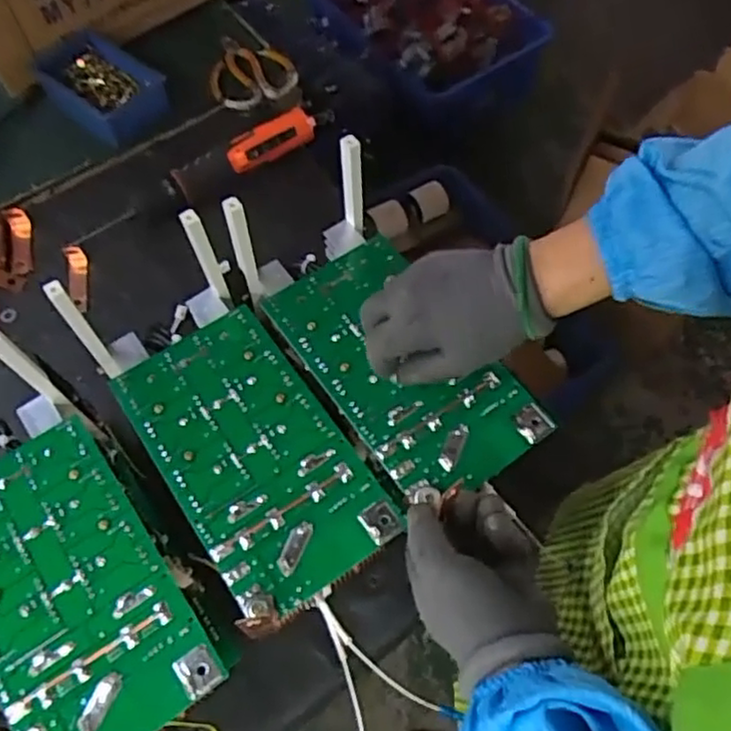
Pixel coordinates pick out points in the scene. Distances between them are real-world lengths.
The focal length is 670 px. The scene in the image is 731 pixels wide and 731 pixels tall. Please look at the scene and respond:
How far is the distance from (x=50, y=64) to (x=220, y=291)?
0.463 m

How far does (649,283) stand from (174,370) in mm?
349

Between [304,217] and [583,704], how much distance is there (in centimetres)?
61.1

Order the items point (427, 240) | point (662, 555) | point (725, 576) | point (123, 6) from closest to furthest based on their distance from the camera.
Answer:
1. point (725, 576)
2. point (662, 555)
3. point (123, 6)
4. point (427, 240)

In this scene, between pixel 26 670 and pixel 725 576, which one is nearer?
pixel 725 576

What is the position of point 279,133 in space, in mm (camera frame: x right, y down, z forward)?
(-98, -264, 764)

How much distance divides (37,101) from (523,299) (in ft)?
2.345

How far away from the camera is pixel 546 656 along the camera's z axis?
0.367m

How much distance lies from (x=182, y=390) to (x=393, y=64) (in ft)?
4.730

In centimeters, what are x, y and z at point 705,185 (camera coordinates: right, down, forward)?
(18.4, -9.7, 36.2)

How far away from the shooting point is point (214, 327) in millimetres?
545

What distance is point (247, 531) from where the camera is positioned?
46.7cm

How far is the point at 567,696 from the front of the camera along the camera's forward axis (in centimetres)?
31.9

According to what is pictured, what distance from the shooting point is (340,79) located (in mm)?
1647

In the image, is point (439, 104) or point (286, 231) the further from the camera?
point (439, 104)

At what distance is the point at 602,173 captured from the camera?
4.176 ft

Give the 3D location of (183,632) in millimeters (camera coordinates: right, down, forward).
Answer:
(-119, 175, 438)

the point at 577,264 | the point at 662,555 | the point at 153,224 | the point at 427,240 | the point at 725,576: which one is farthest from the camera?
the point at 427,240

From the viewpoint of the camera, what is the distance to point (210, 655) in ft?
1.417

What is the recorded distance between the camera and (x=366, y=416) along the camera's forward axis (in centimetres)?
50.6

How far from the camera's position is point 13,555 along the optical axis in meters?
0.461

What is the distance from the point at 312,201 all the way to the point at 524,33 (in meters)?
1.231

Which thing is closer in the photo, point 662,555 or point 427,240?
point 662,555
